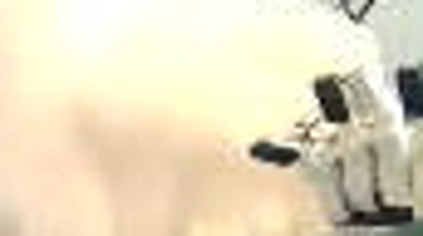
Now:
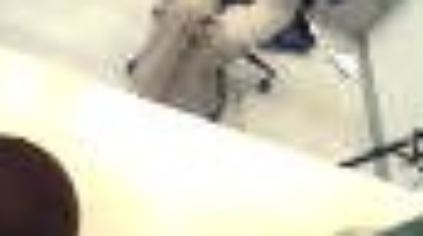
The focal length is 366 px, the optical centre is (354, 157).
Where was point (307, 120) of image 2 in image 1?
out of view
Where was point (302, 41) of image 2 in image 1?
out of view
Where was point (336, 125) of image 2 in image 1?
out of view
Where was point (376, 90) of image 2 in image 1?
out of view
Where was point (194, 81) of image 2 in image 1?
out of view
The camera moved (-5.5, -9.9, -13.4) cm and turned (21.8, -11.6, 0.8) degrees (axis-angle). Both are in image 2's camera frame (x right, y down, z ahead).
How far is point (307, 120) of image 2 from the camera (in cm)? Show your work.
Same point in image 1: out of view, so can't triangulate
Depth ≈ 189.2 cm
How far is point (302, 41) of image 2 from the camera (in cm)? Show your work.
Same point in image 1: out of view, so can't triangulate
Depth ≈ 212.7 cm
